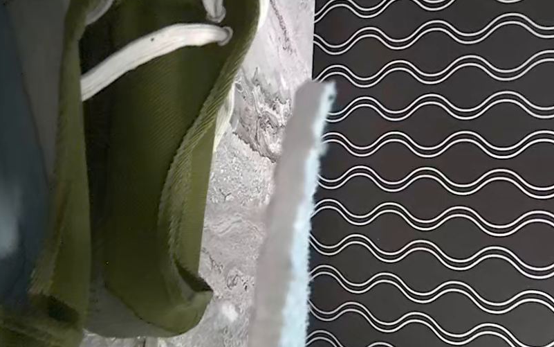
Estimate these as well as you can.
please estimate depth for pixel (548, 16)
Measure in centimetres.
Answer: 54.1 centimetres.
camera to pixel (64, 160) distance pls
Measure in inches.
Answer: 5.5 inches.
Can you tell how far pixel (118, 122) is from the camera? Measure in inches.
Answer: 7.3 inches.
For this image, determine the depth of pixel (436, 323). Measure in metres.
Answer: 0.553 metres.
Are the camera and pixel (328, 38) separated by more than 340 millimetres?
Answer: Yes.
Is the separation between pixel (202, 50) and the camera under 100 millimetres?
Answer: No.
